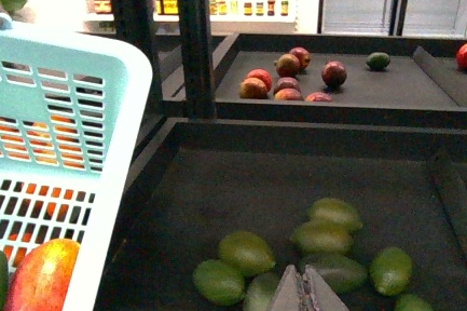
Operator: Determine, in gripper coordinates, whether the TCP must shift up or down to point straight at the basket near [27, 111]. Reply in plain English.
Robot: Move down.
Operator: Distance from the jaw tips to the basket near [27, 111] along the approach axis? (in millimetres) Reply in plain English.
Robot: 316mm or so.
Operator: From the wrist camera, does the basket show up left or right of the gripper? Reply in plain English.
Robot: Left, I think.
